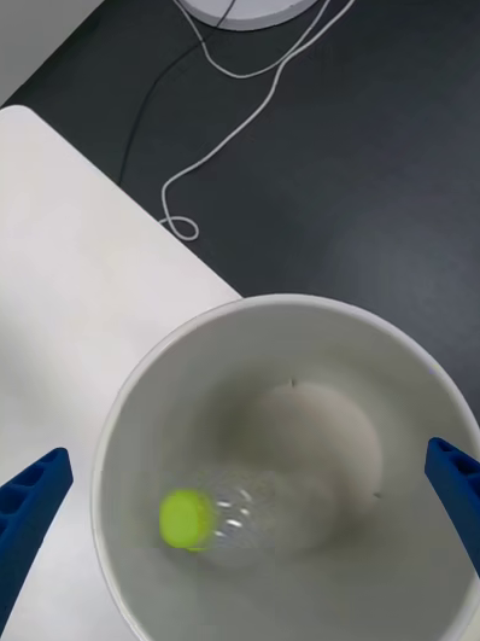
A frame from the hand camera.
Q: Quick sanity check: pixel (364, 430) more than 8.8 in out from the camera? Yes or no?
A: Yes.
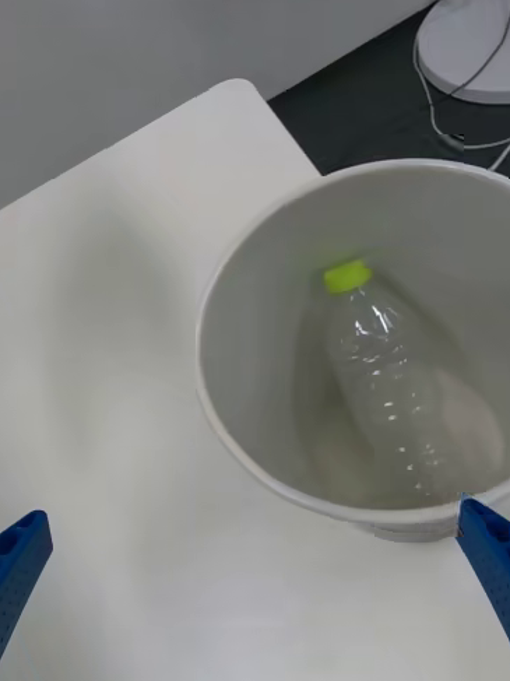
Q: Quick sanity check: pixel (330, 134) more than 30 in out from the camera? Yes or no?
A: Yes.
